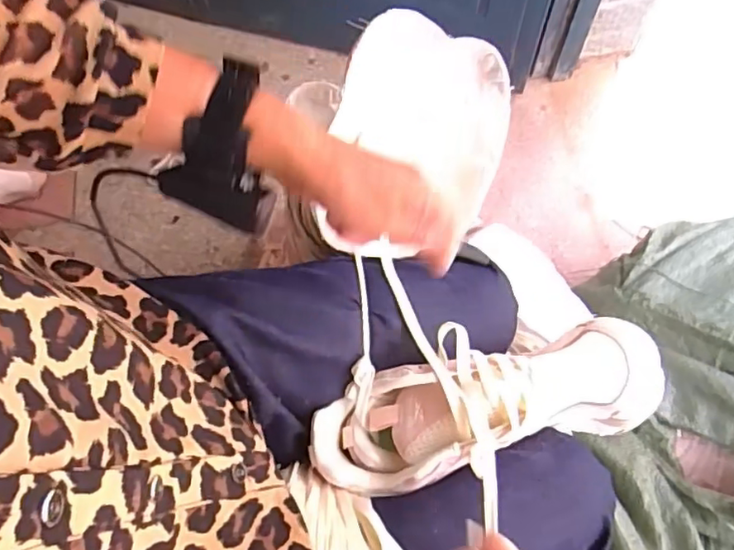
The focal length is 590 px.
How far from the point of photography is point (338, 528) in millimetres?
392

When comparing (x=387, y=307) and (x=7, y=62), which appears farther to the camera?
(x=387, y=307)

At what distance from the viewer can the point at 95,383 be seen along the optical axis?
0.866 feet

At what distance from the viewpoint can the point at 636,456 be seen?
0.644 metres

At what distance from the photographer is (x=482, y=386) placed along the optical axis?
0.409m

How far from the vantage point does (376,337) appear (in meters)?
0.440

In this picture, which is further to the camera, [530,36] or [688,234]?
[530,36]

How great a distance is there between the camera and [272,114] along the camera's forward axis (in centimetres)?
32.3

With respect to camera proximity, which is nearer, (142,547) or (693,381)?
(142,547)

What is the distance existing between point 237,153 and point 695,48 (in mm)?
1235

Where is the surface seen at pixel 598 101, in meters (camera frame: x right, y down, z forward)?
(0.423, -0.318, 1.075)

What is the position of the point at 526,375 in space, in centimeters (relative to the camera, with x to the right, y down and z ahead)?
(10.9, 6.9, 40.4)

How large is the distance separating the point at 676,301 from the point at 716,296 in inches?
1.80

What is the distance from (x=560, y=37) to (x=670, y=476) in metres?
0.717

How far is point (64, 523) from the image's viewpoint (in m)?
0.206

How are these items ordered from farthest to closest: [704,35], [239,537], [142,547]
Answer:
[704,35], [239,537], [142,547]

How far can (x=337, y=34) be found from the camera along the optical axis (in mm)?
1082

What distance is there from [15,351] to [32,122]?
0.496 feet

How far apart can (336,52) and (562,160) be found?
468 millimetres

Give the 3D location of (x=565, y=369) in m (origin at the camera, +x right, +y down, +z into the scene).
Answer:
(0.141, 0.067, 0.417)

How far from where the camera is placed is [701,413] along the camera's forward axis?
2.227 feet

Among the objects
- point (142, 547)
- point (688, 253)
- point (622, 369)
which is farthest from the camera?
point (688, 253)

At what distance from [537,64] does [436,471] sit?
2.915 feet
